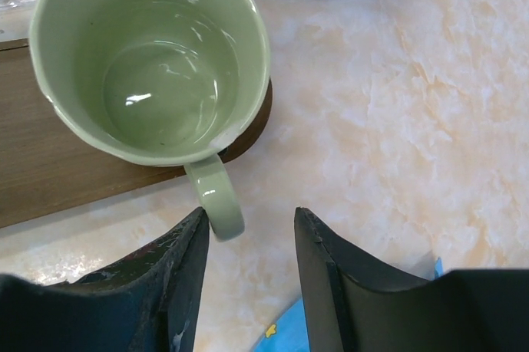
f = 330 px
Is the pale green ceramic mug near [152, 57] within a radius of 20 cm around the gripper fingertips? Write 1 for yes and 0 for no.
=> 1
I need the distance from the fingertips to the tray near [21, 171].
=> approx. 14.2 cm
